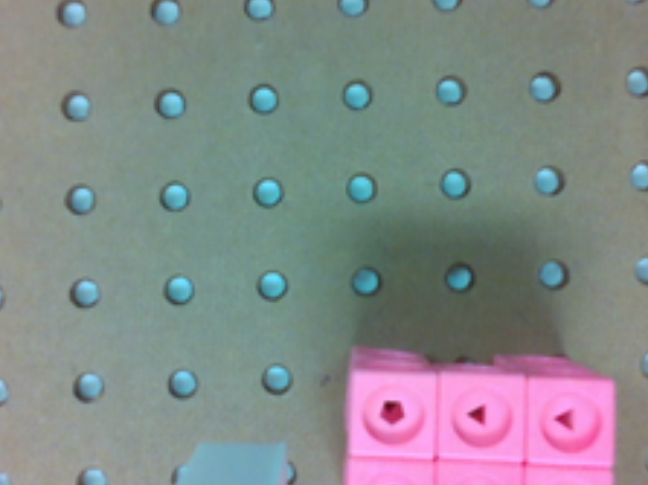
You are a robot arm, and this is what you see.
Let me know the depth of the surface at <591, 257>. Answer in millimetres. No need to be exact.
238
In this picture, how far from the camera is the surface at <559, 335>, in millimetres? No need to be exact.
238
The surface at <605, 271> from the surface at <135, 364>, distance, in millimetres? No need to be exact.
128
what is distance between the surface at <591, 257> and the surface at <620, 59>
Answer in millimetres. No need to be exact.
53
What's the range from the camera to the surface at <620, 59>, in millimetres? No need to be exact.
239
